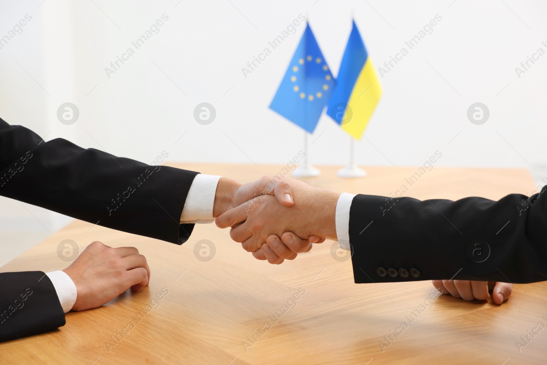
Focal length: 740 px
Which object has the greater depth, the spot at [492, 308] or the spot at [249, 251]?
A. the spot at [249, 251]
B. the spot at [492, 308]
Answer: A. the spot at [249, 251]
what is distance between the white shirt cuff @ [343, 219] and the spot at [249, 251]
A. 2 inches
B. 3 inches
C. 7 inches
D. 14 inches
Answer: C. 7 inches
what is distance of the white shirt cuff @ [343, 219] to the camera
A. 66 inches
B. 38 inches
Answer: B. 38 inches
